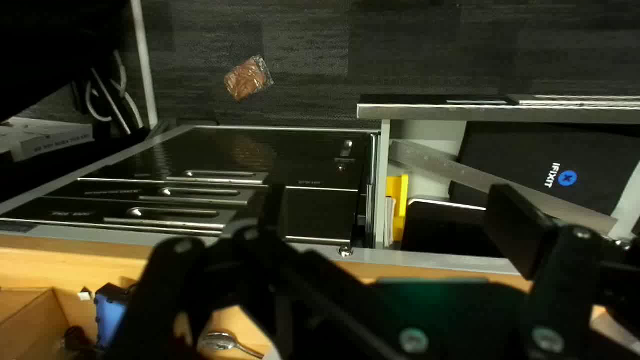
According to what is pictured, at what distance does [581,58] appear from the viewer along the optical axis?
1.132 metres

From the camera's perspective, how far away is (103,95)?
56.48 inches

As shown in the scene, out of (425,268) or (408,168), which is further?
(408,168)

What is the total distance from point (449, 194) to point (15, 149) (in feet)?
4.117

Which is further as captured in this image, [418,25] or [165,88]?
[165,88]

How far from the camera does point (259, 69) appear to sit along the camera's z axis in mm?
1316

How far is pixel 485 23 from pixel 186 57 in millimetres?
1033

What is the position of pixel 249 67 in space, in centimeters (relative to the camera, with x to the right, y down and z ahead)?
(-26.8, -39.2, 132.1)

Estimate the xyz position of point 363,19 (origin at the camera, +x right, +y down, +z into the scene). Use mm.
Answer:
(131, -515, 1200)

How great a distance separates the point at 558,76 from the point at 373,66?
58.3 centimetres

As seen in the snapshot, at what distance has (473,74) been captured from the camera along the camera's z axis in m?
1.200

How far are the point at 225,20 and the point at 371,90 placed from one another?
1.857ft

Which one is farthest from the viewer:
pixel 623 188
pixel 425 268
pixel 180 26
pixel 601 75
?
pixel 180 26

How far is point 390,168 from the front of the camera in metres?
0.548

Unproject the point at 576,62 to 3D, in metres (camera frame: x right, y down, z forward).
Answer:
(0.788, -0.353, 1.138)

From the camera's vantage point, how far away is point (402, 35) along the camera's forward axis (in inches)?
47.10

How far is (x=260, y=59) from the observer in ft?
4.277

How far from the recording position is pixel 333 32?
4.032 feet

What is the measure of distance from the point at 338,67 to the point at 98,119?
98.7 centimetres

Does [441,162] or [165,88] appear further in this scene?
[165,88]

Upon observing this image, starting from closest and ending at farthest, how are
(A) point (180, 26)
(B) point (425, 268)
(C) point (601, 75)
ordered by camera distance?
(B) point (425, 268), (C) point (601, 75), (A) point (180, 26)

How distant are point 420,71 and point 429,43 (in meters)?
0.091

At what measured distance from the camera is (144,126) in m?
1.465
